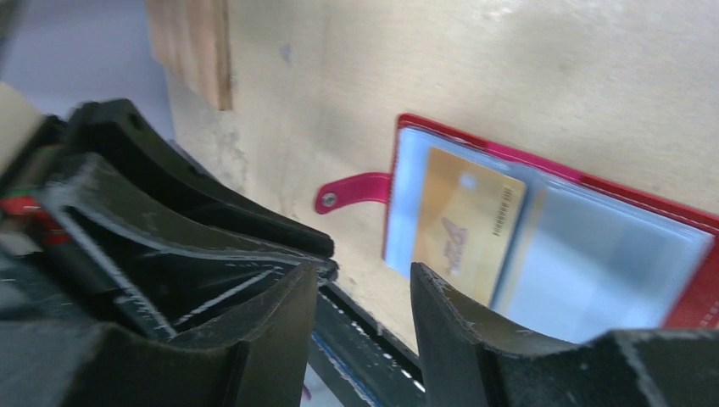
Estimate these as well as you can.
Input: Is it the case that the surface at 221,278 is closer to the camera than the surface at 604,73? Answer yes or no.
Output: No
Input: Is it the case that the surface at 391,252 is closer to the camera than the surface at 432,174? Answer yes or no.
Output: No
Input: Is it the case that the surface at 329,101 is closer to the camera than the surface at 524,96? Answer yes or no.
Output: No
